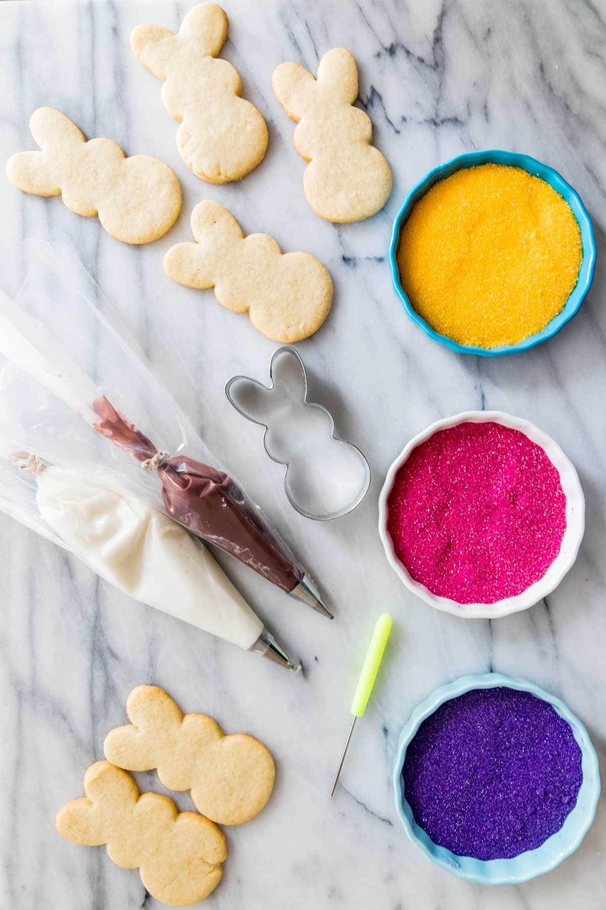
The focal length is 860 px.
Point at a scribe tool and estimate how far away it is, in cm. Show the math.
Pixel: (367, 681)
Endpoints: (331, 797), (387, 613)
Apparent size = sqrt((387 - 331)^2 + (797 - 613)^2) = 192 px
True size: about 11.8 cm
Distance = focal length * true size / apparent size = 860 * 11.8 / 192 = 52.9 cm
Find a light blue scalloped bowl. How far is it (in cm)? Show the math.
Pixel: (536, 172)
Endpoints: (454, 159), (554, 334)
Apparent size = sqrt((554 - 454)^2 + (334 - 159)^2) = 202 px
True size: about 11.9 cm
Distance = focal length * true size / apparent size = 860 * 11.9 / 202 = 50.7 cm
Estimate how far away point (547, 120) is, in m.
0.529
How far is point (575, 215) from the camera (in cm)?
51.3
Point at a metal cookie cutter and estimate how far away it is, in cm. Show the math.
Pixel: (302, 441)
Endpoints: (249, 377), (347, 511)
Apparent size = sqrt((347 - 249)^2 + (511 - 377)^2) = 166 px
True size: about 10.3 cm
Distance = focal length * true size / apparent size = 860 * 10.3 / 166 = 53.4 cm
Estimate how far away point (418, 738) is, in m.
0.530
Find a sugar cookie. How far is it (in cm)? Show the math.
Pixel: (97, 178)
Endpoints: (17, 153), (175, 218)
Apparent size = sqrt((175 - 17)^2 + (218 - 153)^2) = 171 px
True size: about 10.6 cm
Distance = focal length * true size / apparent size = 860 * 10.6 / 171 = 53.3 cm
